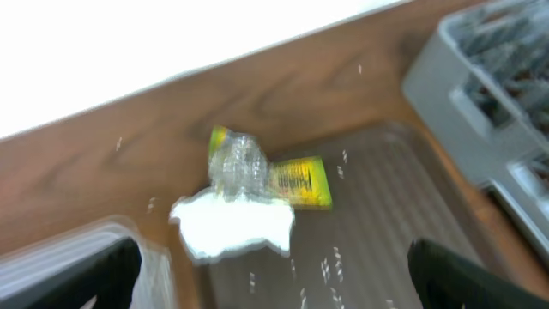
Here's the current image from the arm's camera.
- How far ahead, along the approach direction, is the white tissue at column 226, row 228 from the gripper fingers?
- 0.159m
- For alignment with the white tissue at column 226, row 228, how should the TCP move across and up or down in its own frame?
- left: 0.053m, then down: 0.127m
